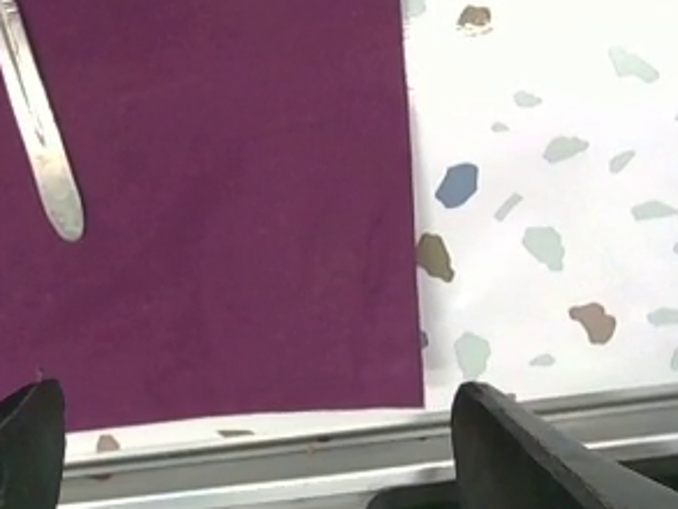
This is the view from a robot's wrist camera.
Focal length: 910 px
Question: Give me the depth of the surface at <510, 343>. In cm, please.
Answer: 32.1 centimeters.

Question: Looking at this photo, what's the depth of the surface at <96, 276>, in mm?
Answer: 294 millimeters.

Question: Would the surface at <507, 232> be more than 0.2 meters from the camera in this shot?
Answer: Yes.

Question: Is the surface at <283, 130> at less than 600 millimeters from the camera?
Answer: Yes.

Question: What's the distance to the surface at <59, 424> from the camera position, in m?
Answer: 0.146 meters.

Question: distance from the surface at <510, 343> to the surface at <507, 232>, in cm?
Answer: 4.2 centimeters.

